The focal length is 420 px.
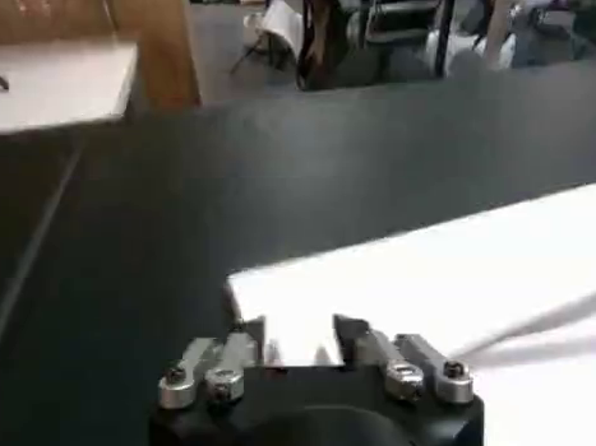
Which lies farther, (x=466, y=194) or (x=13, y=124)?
(x=13, y=124)

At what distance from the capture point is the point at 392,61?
1671 millimetres

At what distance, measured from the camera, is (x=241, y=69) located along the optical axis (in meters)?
3.612

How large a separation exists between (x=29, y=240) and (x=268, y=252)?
22.3 cm

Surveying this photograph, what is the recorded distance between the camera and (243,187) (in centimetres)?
43.8

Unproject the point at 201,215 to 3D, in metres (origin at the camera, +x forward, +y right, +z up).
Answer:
(0.400, -0.093, 0.007)

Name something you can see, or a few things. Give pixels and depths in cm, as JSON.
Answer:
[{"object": "white cloth", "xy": [489, 268], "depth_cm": 30.6}]

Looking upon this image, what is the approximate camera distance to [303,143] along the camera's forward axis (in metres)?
0.510

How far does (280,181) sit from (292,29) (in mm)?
3163

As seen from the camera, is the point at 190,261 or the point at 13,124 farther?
the point at 13,124

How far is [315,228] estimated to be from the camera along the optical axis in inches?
14.91

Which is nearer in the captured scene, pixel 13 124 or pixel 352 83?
pixel 13 124

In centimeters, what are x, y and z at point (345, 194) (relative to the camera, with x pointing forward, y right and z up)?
(42.2, 4.7, 2.8)

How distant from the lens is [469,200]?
405mm

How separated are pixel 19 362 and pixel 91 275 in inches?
3.31

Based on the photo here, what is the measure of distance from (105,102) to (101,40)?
464 millimetres

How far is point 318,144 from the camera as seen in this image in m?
0.509

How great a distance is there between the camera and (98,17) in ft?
3.716
